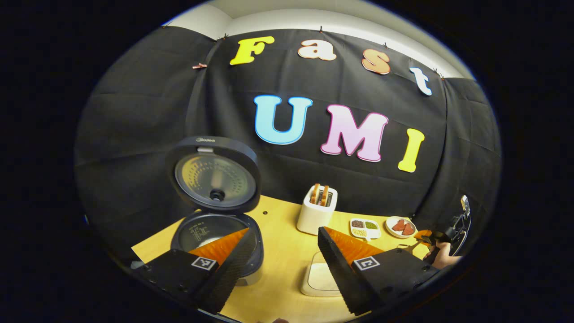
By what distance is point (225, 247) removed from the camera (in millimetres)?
95

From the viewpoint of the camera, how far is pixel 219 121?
80.2cm

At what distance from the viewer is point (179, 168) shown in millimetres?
257

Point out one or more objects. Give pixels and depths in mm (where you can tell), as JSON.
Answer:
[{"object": "white toaster", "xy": [316, 211], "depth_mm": 490}, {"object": "dark rice cooker", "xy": [210, 229], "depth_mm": 351}, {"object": "white rice container", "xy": [320, 277]}]

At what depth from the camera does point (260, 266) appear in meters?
0.225

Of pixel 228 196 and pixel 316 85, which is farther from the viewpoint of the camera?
pixel 316 85

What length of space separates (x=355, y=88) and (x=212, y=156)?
78.1 cm

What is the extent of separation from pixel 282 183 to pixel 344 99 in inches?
25.09

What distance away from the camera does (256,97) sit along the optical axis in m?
0.757

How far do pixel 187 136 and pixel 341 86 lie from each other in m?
1.030

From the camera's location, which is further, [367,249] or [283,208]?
[283,208]

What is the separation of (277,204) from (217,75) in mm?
1061

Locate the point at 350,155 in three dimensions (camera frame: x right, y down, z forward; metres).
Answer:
(0.332, -0.054, 0.705)

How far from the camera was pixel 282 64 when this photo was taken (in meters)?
0.681

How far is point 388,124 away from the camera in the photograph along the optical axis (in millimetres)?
622

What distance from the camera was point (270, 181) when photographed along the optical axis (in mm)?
819

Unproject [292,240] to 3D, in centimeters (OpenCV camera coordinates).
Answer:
(1.8, 33.2, 48.3)

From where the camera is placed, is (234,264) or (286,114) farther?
(286,114)
